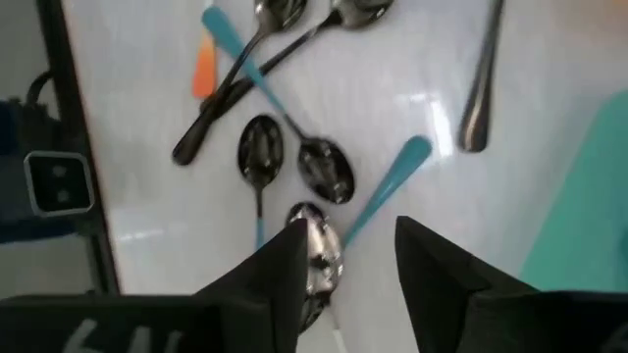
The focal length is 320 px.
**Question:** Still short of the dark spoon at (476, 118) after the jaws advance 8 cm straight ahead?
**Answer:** Yes.

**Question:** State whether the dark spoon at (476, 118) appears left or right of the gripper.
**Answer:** Right.

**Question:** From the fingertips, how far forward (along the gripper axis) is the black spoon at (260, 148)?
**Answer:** 4.9 in.

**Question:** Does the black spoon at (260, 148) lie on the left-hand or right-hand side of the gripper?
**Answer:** Left.

